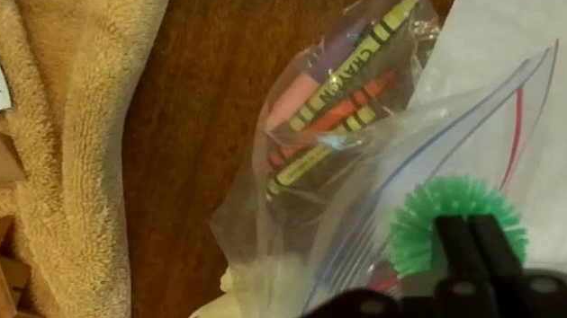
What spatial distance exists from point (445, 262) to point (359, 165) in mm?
169

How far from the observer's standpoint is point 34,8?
33.6 centimetres

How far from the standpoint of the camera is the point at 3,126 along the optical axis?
0.336 meters

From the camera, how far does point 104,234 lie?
0.341 metres

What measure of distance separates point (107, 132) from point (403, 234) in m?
0.194

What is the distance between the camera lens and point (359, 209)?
30.9cm

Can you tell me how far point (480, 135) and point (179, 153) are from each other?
0.151 m

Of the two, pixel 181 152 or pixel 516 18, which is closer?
pixel 516 18

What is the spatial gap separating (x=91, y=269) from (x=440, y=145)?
0.184m

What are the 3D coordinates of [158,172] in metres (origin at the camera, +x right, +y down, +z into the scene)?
(-0.064, 0.007, 0.349)

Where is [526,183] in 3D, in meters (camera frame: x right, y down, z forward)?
(0.110, 0.011, 0.290)

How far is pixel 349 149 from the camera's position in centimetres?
31.2

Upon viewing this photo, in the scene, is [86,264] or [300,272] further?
[86,264]

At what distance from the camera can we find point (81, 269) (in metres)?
0.341

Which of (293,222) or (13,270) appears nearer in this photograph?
(293,222)

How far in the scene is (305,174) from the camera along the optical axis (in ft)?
1.053

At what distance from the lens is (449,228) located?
15.4 centimetres
